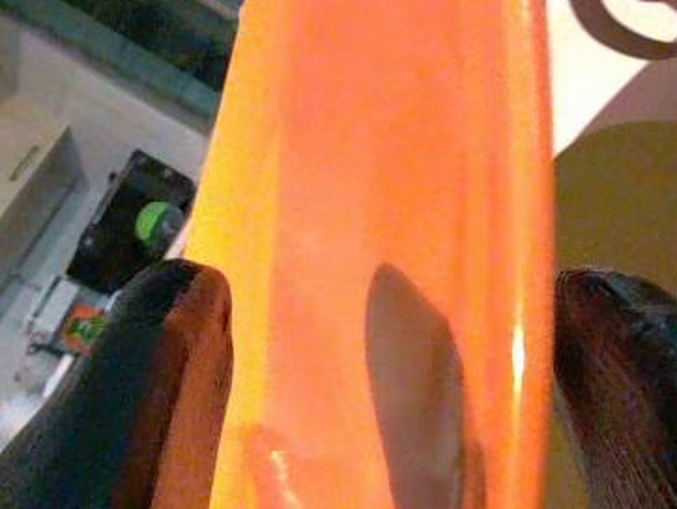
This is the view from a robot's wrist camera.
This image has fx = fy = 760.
How far away from the viewer does pixel [38, 420] sit, in inches? Roughly is fine. Leave out the unit.
Answer:
3
How far away from the viewer does pixel [154, 313] sit, in inches? Roughly is fine. Leave out the unit.
Answer:
3
How far away from the viewer does pixel [206, 356] sit, in inches? Roughly is fine. Leave out the unit.
Answer:
3
How far away from the viewer does pixel [363, 392] sit, in inches? Roughly is fine. Leave out the unit.
Answer:
5
How far away from the viewer does pixel [419, 367] sit, in inches? Roughly is fine. Leave out the unit.
Answer:
5
How far away from the viewer does pixel [287, 154] sit, in inches? Roughly is fine. Leave out the unit.
Answer:
7
What is the direct line distance between pixel [38, 420] and pixel [599, 414], in inches? Roughly is fine. Leave out the unit.
Answer:
2
